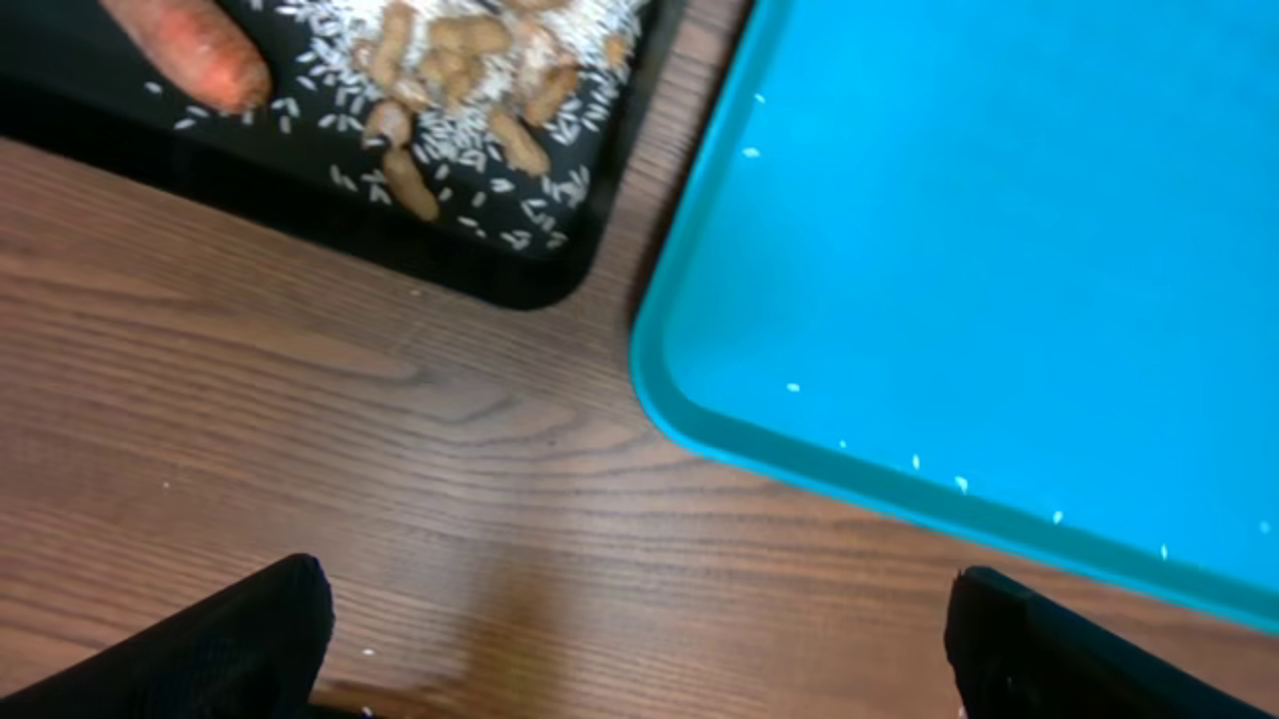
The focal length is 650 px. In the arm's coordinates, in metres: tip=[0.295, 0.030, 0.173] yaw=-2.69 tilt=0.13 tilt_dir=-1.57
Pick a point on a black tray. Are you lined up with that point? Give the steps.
Black tray: pixel (82, 110)
Where the gripper would land: (616, 294)
Gap right in the picture: about -0.191 m
Gap up in the picture: about 0.069 m
Picture right, in the arm's axes = (cos(yaw), sin(yaw)) = (cos(-2.69), sin(-2.69)) = (-0.900, -0.436)
Picture up, in the arm's axes = (-sin(yaw), cos(yaw)) = (0.436, -0.900)
Move = gap right * picture right + gap up * picture up = -0.191 * (-0.900, -0.436) + 0.069 * (0.436, -0.900) = (0.202, 0.021) m
New position = tip + move = (0.295, 0.030) + (0.202, 0.021) = (0.497, 0.051) m
Length of the move = sqrt(0.202^2 + 0.021^2) = 0.203 m
Lined up (within 0.02 m)? 0.203 >= 0.02, so no
